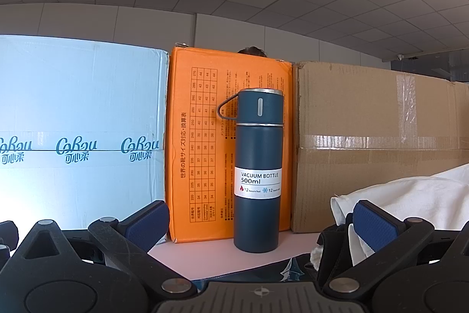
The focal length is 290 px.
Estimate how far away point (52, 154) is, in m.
0.28
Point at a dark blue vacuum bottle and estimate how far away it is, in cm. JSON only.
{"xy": [257, 170], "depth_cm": 37.2}
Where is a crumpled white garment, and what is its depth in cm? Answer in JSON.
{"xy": [460, 205], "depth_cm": 21.5}
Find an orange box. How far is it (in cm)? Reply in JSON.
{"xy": [208, 147], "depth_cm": 41.0}
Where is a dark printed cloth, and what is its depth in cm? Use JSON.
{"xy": [291, 267], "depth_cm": 32.0}
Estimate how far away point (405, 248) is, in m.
0.07
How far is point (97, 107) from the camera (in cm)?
31.7
